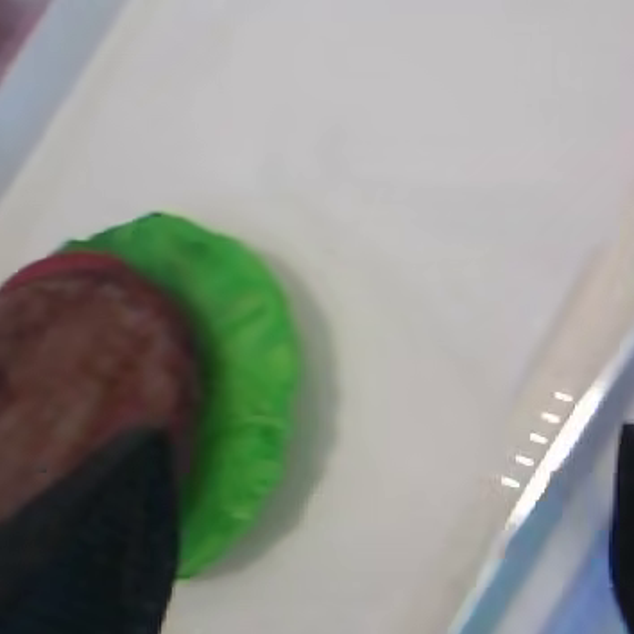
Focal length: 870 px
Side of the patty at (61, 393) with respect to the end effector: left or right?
Left.
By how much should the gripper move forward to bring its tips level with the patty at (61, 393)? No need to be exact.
14 centimeters.
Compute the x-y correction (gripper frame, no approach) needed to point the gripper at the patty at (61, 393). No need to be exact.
10 centimeters to the left, then 6 centimeters down.
